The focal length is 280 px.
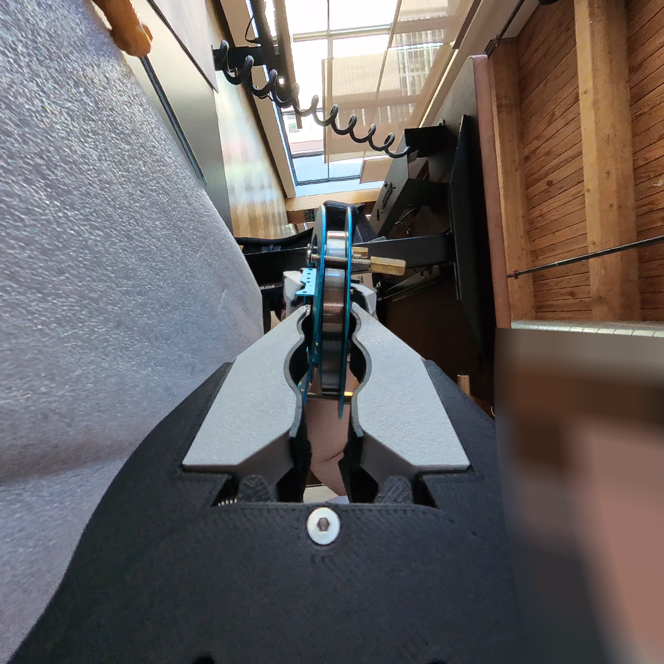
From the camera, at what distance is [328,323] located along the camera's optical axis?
113 millimetres

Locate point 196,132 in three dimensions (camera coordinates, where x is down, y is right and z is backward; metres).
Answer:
(-0.154, -0.105, -0.215)

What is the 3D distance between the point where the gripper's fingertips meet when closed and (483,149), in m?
0.645

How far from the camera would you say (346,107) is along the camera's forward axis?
14.554 feet

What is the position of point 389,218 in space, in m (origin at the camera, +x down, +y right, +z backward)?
(-0.407, 0.207, -0.996)

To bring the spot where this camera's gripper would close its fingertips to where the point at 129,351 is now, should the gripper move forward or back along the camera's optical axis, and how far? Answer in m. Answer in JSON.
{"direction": "back", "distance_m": 0.043}

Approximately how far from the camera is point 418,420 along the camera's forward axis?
0.074m

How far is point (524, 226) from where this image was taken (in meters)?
3.548

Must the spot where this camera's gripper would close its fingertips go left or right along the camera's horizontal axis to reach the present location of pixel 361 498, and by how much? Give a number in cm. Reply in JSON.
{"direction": "right", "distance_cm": 3.4}

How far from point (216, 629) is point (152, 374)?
0.106 m

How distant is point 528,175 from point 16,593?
467.4cm

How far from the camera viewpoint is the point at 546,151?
10.419ft

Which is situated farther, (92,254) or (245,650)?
(92,254)

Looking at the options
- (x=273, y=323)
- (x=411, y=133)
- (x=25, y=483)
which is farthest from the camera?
(x=273, y=323)

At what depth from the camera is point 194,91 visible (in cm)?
22.3

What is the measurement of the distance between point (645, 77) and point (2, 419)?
387.5cm

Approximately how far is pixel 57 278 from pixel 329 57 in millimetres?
5091

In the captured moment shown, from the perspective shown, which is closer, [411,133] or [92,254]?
[92,254]

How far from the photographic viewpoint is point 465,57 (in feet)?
11.954

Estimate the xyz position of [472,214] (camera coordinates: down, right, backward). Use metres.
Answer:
(-0.263, 0.314, -0.624)

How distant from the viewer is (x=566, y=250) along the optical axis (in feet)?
10.022

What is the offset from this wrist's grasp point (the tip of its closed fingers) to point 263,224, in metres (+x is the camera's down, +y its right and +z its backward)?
(-1.538, -0.992, -3.875)

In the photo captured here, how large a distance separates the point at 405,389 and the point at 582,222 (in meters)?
3.902

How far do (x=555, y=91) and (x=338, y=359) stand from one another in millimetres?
4524

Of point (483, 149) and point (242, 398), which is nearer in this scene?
point (242, 398)

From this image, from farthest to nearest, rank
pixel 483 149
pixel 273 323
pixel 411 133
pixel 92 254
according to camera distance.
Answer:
1. pixel 273 323
2. pixel 411 133
3. pixel 483 149
4. pixel 92 254

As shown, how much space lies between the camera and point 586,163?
2.433 metres
